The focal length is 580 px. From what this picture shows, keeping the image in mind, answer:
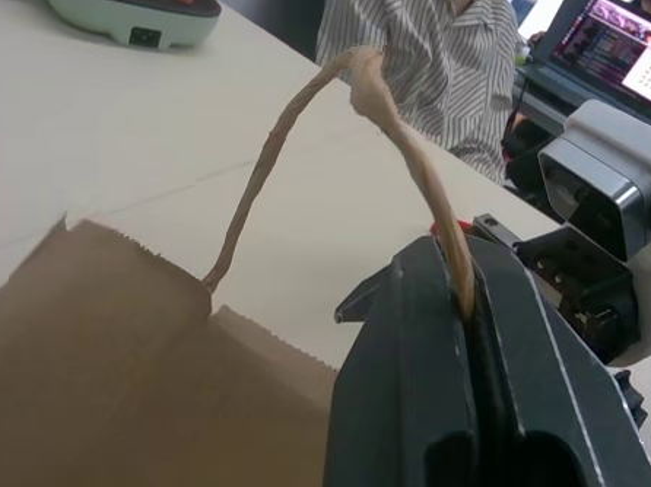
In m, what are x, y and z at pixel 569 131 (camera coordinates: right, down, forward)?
(0.090, -0.041, 0.203)

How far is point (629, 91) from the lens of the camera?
4.283 ft

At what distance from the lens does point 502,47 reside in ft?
3.695

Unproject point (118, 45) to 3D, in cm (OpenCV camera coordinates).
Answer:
(-20.6, -19.9, 58.1)

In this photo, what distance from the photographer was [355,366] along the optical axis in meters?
0.066

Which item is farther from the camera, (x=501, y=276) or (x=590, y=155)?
(x=590, y=155)

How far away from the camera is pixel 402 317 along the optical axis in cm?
6.7

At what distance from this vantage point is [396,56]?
994mm

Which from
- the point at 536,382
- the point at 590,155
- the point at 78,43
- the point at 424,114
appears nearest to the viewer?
the point at 536,382

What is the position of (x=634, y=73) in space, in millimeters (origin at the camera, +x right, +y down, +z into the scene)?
(742, -411, 1293)

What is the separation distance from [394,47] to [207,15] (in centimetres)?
45.0

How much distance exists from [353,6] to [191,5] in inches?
14.96

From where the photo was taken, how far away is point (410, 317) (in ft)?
0.218

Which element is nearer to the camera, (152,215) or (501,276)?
(501,276)

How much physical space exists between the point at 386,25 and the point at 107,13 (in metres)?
0.535

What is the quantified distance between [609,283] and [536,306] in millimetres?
182

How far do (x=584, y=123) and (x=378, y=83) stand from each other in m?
0.149

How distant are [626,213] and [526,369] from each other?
5.69 inches

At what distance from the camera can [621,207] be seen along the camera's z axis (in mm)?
177

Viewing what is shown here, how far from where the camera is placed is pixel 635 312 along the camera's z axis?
0.236m

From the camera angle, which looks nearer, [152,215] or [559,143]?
[559,143]

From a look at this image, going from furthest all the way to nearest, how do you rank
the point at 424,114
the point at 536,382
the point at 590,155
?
1. the point at 424,114
2. the point at 590,155
3. the point at 536,382

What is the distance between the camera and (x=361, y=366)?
6.6 cm
